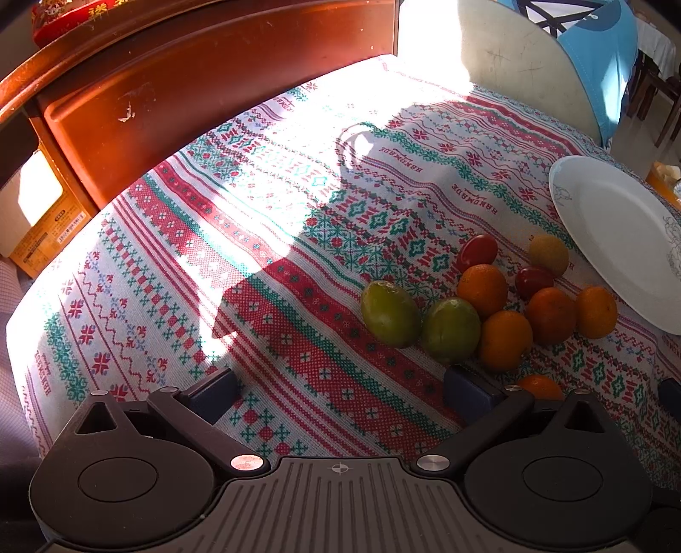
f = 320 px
<question>Which horizontal direction does the green fruit seen at x=391, y=315 take toward the separate orange seen at x=596, y=308 in this image, right or left? Answer in JSON.</question>
<answer>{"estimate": "right"}</answer>
<question>Horizontal centring check: should the brown fruit seen at x=552, y=312 move left or right, with the camera held still? Answer in JSON.</question>
<answer>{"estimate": "left"}</answer>
<question>Is the gripper opening of 2 in too narrow to fit around the green fruit seen at x=391, y=315? Answer in JSON.</question>
<answer>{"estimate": false}</answer>
